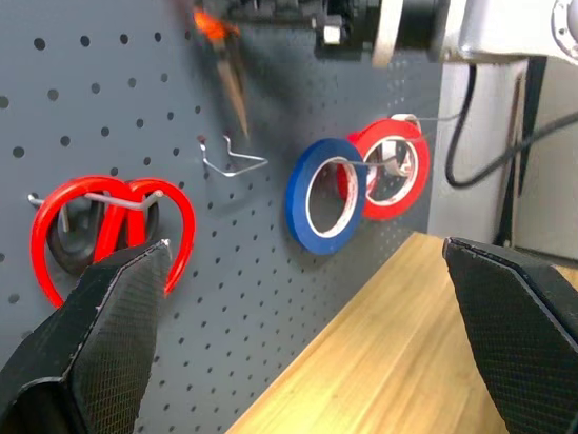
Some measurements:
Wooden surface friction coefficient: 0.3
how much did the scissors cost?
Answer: can't tell from the photo
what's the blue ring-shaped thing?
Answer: It's a roll of blue tape hanging on the pegboard.
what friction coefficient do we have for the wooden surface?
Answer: The wooden surface's friction coefficient is listed as 0.3.
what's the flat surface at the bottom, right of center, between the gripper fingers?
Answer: a light wooden tabletop
Which one is deeper in the image, the red roll near (391, 168) or the point at (450, 414)?
Answer: red roll near (391, 168)
Tell me how far into the scene the point at (387, 354) sits, measured from the camera. Measure in millimetres. Leave out the unit.
Answer: 470
Need to know the nearer one: the point at (190, 62) or the point at (555, 0).
Answer: point at (555, 0)
